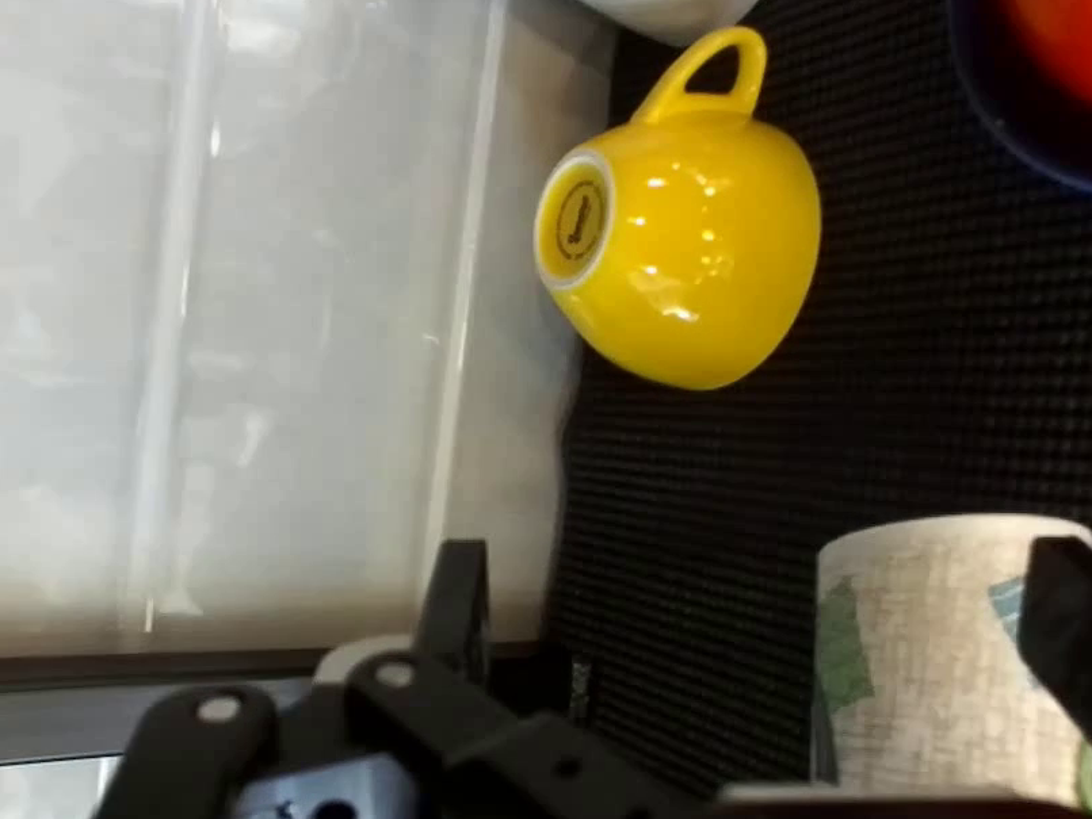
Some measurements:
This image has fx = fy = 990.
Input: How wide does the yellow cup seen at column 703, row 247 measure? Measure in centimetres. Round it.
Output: Approximately 9 centimetres
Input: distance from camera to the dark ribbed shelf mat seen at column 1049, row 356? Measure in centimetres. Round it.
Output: Approximately 24 centimetres
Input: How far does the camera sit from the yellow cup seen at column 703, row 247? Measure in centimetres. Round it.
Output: Approximately 30 centimetres
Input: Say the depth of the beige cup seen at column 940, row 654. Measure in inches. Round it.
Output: Approximately 8 inches
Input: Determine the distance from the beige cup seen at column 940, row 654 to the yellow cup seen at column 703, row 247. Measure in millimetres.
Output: Approximately 146 millimetres
